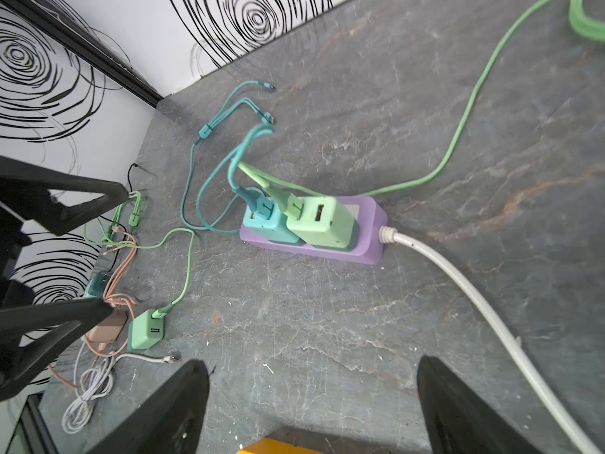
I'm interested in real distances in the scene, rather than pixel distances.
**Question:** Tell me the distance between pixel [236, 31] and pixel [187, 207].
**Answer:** My estimate is 35 centimetres.

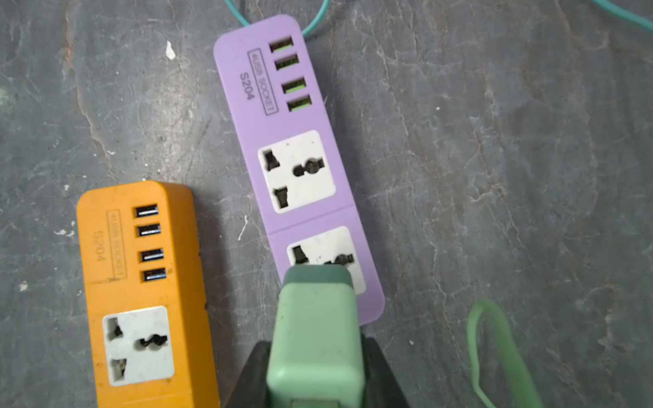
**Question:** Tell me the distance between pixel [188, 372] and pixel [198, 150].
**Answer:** My estimate is 12 centimetres.

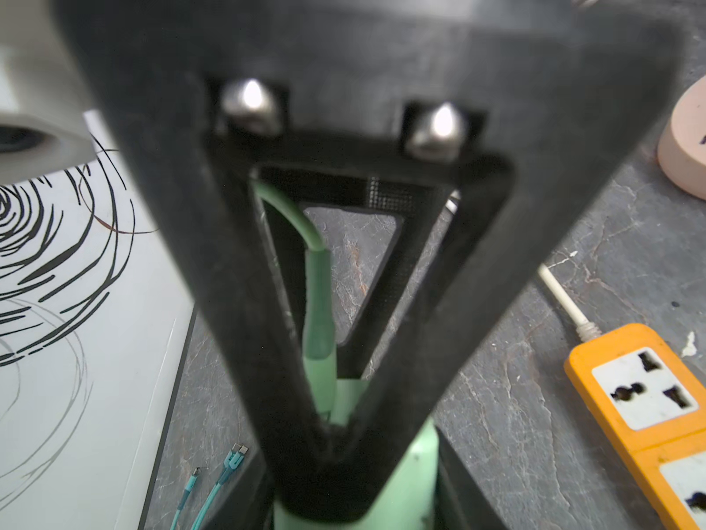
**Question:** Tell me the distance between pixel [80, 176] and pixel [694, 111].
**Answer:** My estimate is 63 centimetres.

